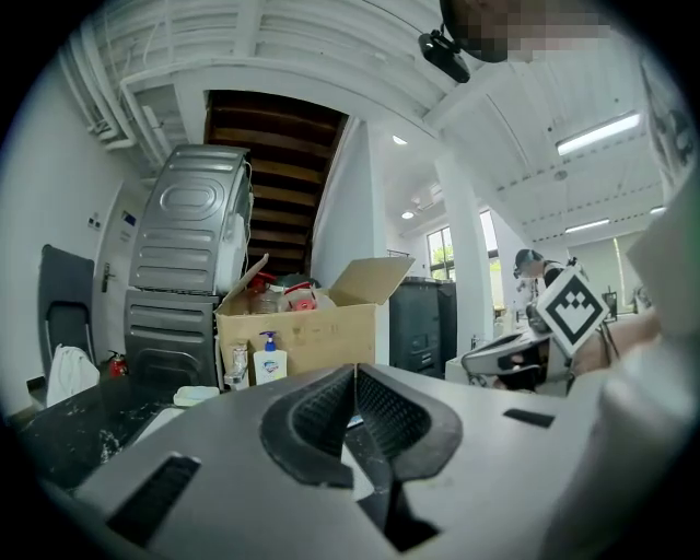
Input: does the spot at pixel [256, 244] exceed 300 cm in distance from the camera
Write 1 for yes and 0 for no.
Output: 0
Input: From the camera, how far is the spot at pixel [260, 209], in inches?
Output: 66.2 in from the camera.
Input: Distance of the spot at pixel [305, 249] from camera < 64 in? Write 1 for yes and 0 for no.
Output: 0
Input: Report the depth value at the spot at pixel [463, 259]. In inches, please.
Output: Somewhere near 47.4 in.
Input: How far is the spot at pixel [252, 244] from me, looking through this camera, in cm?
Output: Depth: 197.7 cm.
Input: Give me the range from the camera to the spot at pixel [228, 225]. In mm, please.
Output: It's roughly 699 mm from the lens.
